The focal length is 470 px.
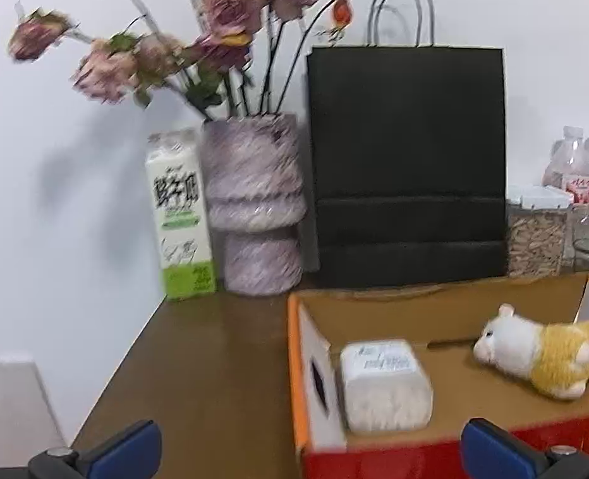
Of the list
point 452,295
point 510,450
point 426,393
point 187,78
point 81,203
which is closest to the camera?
point 510,450

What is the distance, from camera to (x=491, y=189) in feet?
1.928

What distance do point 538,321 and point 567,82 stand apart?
0.436 m

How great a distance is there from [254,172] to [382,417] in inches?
13.89

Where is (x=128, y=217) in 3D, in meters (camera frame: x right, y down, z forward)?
(-0.270, -0.042, 0.740)

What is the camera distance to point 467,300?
45.2cm

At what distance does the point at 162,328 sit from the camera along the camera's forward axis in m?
0.567

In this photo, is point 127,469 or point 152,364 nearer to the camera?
point 127,469

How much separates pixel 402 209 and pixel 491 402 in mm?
303

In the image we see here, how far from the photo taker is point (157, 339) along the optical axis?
53.8cm

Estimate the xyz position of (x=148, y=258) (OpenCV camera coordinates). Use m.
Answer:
(-0.241, 0.028, 0.757)

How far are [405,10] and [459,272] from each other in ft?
1.300

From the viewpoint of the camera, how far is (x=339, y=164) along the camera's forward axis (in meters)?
0.597

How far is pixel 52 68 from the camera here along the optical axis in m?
0.679

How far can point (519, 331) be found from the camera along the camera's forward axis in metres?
0.381

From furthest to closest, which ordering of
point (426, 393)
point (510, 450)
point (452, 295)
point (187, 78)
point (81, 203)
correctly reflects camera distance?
point (81, 203), point (187, 78), point (452, 295), point (426, 393), point (510, 450)

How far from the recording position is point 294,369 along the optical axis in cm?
31.2

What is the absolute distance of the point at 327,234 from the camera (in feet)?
2.024

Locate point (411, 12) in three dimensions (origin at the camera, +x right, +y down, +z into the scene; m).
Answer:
(0.169, -0.348, 0.640)

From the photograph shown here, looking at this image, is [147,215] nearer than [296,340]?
No

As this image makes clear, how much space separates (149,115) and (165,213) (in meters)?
0.180

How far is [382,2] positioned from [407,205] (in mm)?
316
